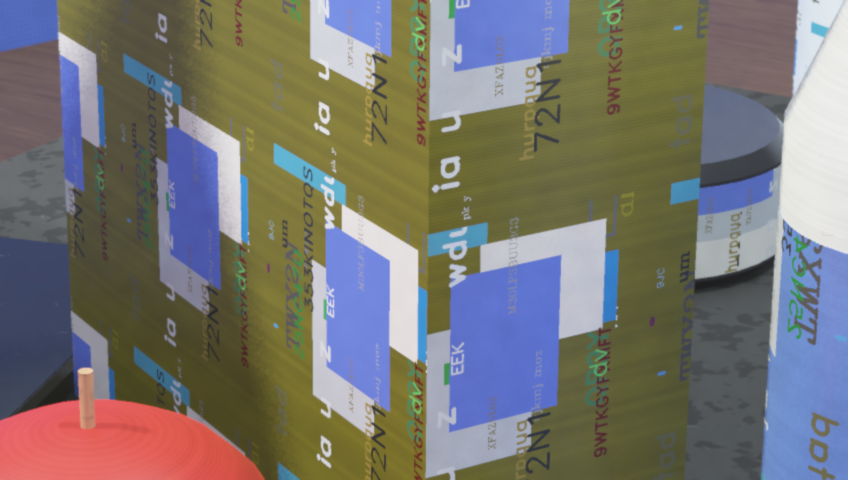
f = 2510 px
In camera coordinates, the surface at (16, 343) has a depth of 0.602 metres.
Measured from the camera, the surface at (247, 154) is 0.489 metres away.
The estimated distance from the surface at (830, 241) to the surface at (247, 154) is 0.125 metres.
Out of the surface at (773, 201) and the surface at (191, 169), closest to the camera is the surface at (191, 169).
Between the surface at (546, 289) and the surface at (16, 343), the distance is 0.193 metres.
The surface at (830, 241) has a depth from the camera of 0.420 metres.
